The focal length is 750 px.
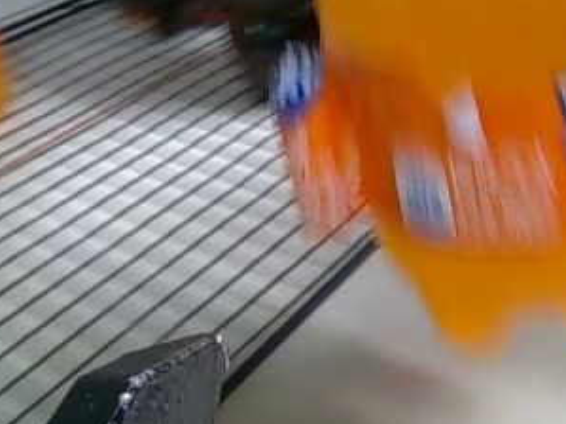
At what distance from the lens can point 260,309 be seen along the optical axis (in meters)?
0.232

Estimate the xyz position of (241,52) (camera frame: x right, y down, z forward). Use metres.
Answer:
(-0.016, -0.065, 0.324)

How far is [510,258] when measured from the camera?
0.123 m

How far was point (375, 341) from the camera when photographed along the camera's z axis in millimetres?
212

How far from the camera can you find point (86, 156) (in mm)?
320

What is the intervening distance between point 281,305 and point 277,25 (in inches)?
5.05

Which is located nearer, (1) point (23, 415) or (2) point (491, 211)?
(2) point (491, 211)

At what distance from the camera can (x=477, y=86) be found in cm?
11.2

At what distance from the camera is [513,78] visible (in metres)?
0.110

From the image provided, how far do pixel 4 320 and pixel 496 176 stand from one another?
182mm

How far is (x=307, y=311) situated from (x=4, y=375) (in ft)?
0.292

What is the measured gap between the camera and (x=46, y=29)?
422 millimetres

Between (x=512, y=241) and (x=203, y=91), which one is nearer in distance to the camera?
(x=512, y=241)

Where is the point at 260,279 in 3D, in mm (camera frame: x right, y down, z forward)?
(-7, 22, 244)

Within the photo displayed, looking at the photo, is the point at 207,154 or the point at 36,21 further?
the point at 36,21

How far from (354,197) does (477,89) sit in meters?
0.031

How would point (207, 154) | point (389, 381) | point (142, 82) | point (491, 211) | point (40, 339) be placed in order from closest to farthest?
point (491, 211) < point (389, 381) < point (40, 339) < point (207, 154) < point (142, 82)

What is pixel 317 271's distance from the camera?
0.242 metres

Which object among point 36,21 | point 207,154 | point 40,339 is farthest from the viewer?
point 36,21

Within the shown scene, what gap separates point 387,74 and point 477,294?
0.139 feet

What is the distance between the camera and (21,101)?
0.364 meters

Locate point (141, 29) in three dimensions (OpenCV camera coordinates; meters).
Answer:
(-0.070, -0.092, 0.412)

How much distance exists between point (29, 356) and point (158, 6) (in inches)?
8.50
